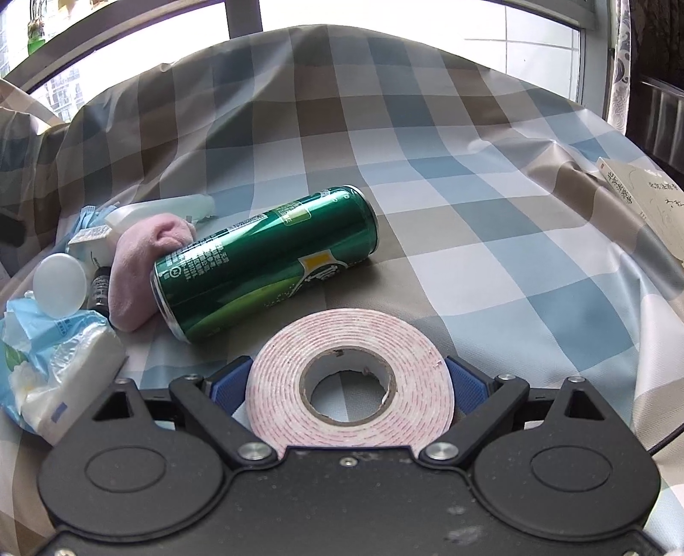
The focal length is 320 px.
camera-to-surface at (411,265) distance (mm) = 216
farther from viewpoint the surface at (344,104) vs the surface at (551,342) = surface at (344,104)
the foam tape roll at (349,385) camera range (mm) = 148
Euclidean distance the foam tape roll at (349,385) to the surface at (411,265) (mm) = 101
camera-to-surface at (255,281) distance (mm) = 171
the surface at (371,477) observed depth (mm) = 54
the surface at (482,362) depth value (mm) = 151
